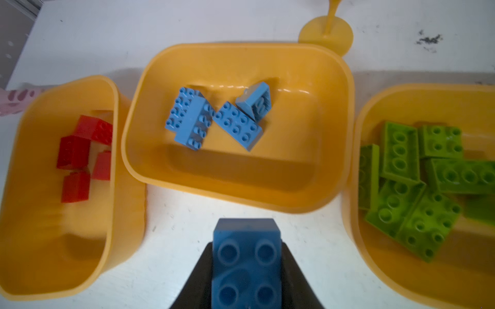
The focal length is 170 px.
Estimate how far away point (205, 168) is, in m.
0.242
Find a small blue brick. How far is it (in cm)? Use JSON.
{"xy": [253, 102], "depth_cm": 19.7}
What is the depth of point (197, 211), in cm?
23.5
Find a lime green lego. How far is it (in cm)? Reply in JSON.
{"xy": [370, 151], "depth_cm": 18.3}
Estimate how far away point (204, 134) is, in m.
0.247
